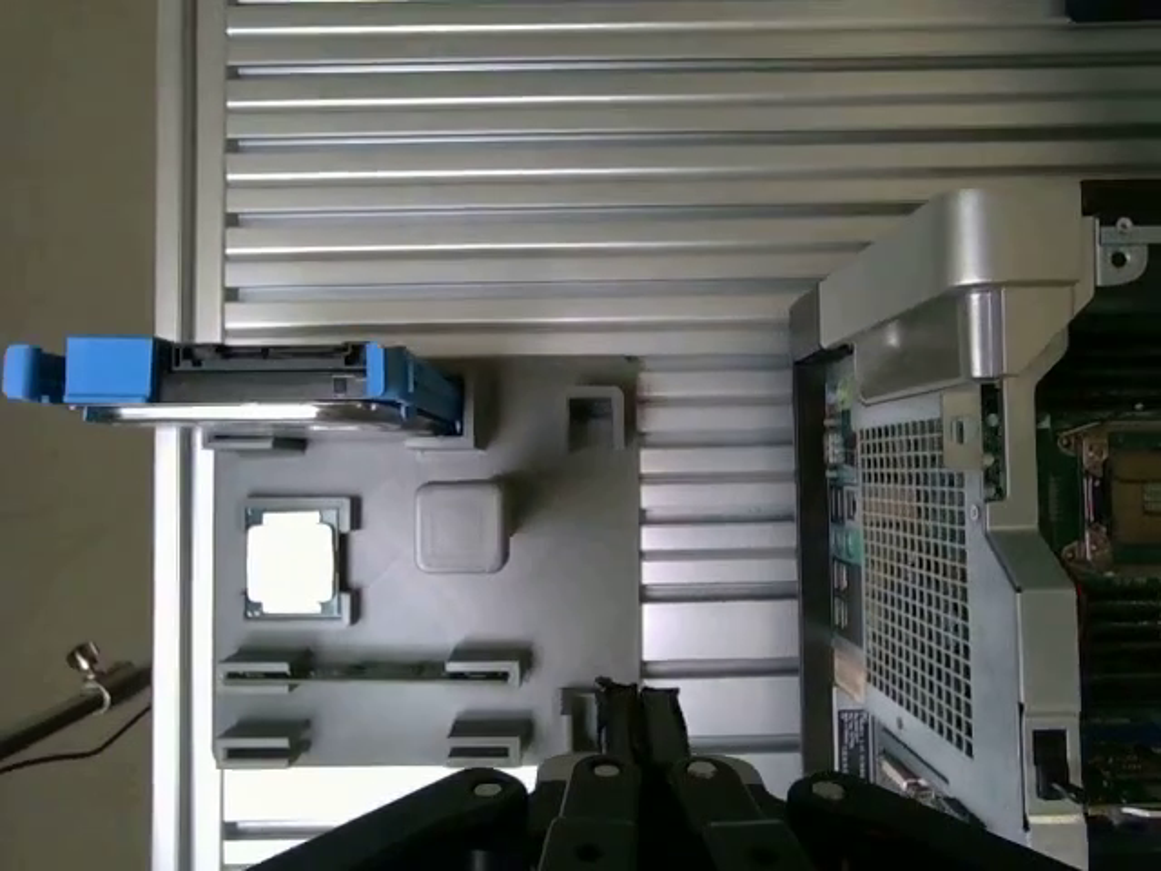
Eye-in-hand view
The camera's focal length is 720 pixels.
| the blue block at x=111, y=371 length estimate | 3 cm |
